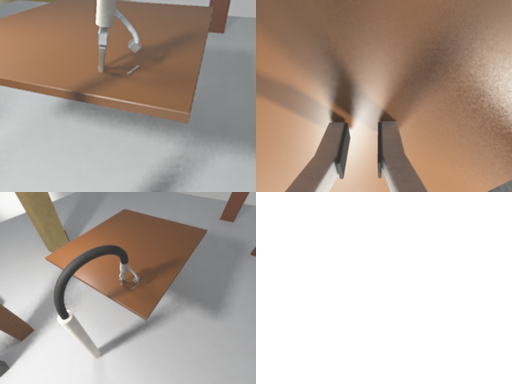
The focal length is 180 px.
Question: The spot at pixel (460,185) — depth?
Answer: 16.9 cm

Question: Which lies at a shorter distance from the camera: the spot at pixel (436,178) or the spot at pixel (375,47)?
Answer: The spot at pixel (375,47)

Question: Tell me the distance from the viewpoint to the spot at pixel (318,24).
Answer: 6.9 cm

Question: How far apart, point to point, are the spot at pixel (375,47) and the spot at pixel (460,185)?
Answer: 15.8 cm

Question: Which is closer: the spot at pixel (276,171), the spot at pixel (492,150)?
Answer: The spot at pixel (492,150)

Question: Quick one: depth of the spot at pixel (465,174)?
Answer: 15.3 cm

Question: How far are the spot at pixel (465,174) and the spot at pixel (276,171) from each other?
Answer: 16.2 cm

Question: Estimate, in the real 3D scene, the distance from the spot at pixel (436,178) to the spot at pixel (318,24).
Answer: 15.3 cm

